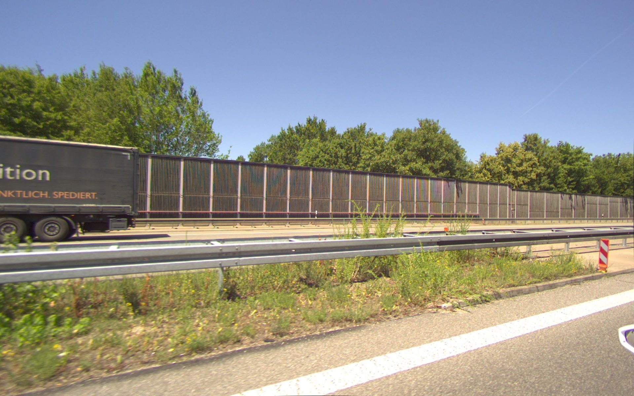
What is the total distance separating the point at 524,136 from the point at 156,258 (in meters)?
56.8

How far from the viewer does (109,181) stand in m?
14.0

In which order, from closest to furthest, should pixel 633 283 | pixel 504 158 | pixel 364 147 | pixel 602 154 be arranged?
1. pixel 633 283
2. pixel 364 147
3. pixel 504 158
4. pixel 602 154

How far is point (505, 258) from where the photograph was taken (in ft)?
21.2

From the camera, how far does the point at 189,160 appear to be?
73.9ft

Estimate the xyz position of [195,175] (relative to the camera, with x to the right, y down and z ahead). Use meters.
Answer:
(-8.70, -1.67, 22.83)

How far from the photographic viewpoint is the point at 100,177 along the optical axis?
13865mm

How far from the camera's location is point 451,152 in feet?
121

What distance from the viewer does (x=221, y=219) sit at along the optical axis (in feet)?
73.9

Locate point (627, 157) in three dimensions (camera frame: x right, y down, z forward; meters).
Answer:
(57.57, -7.68, 60.69)

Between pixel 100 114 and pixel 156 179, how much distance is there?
10.4 meters

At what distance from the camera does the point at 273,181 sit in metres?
25.7

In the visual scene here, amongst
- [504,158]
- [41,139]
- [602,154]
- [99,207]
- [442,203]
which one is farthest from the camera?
[602,154]

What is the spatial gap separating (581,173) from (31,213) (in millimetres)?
65438

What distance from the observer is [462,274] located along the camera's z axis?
17.9ft

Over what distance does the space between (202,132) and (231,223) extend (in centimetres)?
1069

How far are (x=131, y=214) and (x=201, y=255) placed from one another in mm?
12505

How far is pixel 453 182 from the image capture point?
36075 mm

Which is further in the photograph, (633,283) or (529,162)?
(529,162)

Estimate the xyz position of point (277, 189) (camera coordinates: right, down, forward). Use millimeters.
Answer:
(-3327, -859, 25873)

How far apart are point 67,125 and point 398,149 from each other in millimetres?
30731

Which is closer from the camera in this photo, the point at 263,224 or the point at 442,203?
the point at 263,224

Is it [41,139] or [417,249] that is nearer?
[417,249]
